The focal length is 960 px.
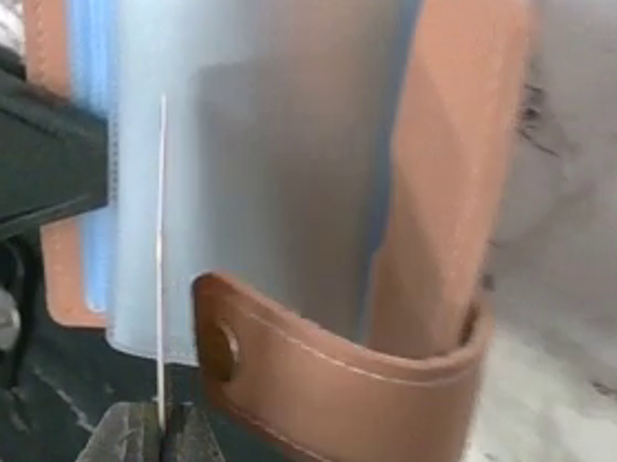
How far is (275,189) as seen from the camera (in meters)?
0.183

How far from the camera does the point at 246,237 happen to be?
7.30 inches

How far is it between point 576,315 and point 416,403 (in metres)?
0.104

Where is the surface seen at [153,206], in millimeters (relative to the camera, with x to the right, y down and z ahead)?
(-31, -5, 190)

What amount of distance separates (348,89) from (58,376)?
25.5 centimetres

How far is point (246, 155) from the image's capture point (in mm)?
180

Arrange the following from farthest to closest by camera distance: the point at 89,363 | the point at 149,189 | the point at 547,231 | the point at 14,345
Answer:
the point at 14,345 → the point at 89,363 → the point at 547,231 → the point at 149,189

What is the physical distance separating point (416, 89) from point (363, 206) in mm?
25

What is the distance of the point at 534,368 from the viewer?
0.781ft

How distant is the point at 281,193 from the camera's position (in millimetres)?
183

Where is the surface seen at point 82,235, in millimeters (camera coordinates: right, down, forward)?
(-52, 1, 216)

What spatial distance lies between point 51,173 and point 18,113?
0.57 inches

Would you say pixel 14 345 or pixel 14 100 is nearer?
pixel 14 100

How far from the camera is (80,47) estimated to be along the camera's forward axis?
19.5 centimetres

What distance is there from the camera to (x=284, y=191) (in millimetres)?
183

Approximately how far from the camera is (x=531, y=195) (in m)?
0.233

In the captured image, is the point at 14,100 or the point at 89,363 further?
the point at 89,363

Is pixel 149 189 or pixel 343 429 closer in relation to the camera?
pixel 343 429

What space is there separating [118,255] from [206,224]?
29 mm

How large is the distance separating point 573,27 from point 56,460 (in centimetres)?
28.4

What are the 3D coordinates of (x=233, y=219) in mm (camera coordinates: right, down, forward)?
(-15, -2, 185)

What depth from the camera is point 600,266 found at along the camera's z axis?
223mm

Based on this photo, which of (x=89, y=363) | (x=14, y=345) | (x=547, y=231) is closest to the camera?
(x=547, y=231)
